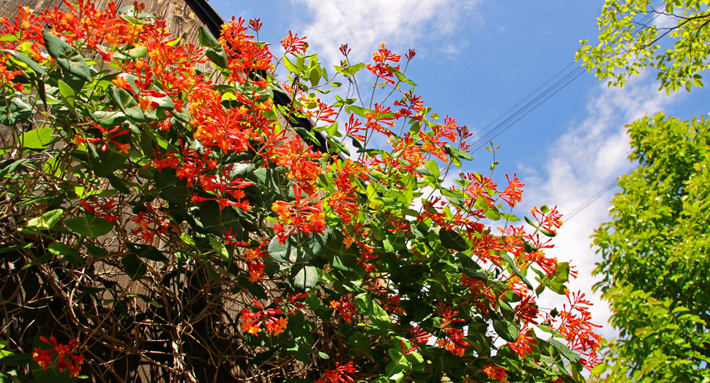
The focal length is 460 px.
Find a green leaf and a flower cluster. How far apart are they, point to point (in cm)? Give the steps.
Green leaf: at (296, 248), depth ≈ 64.8 cm
Flower cluster: at (59, 356), depth ≈ 59.3 cm
Gap in the image plane ≈ 32.9 cm
Depth gap = 64.8 - 59.3 = 5.5 cm
Straight-line distance = sqrt(gap in the image plane^2 + depth gap^2) = sqrt(32.9^2 + 5.5^2) = 33.4 cm
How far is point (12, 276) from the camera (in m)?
0.73
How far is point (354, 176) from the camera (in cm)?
77.2
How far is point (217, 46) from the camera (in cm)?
72.2
